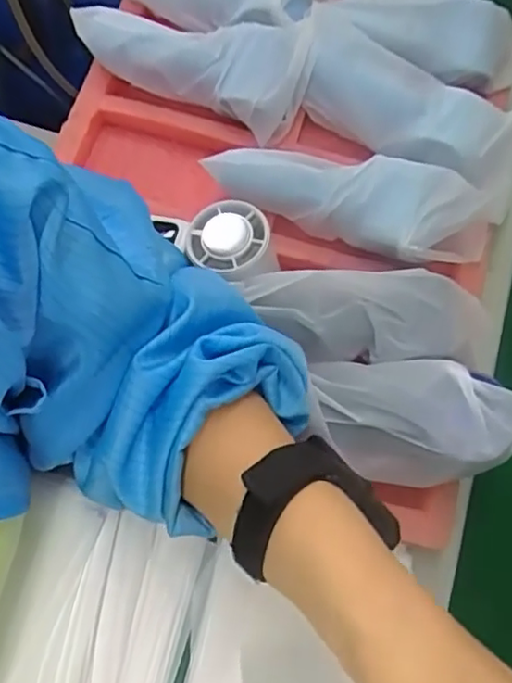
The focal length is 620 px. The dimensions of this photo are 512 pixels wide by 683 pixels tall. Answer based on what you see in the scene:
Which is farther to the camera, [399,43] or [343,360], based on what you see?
[399,43]

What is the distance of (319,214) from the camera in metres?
0.437

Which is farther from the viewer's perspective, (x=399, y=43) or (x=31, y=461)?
(x=399, y=43)

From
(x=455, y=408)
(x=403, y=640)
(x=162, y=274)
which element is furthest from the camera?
(x=455, y=408)

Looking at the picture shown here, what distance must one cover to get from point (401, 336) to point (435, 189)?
104mm

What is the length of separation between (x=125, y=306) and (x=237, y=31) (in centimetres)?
27.4

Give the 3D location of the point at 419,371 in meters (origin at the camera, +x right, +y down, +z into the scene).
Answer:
(0.098, 0.018, 0.371)

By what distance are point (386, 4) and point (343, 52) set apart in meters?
0.068

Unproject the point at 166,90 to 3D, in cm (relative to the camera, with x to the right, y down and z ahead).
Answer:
(-6.9, -19.2, 46.5)

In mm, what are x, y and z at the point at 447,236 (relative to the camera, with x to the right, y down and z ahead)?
(130, -71, 419)

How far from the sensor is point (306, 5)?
1.594 ft

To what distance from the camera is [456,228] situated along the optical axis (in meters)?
0.418

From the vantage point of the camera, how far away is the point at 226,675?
37.6cm

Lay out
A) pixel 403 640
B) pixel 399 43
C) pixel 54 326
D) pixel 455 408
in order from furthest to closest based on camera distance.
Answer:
1. pixel 399 43
2. pixel 455 408
3. pixel 54 326
4. pixel 403 640

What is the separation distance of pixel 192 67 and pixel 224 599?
1.206 feet

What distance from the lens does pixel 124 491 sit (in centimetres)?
31.9

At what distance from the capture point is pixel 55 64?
28.37 inches

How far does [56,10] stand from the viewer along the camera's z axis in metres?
0.726

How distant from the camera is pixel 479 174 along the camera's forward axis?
0.448m

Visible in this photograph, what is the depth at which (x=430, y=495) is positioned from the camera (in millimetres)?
390

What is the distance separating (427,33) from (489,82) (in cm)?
6.4

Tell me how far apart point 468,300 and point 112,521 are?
0.893 feet

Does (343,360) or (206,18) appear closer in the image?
(343,360)
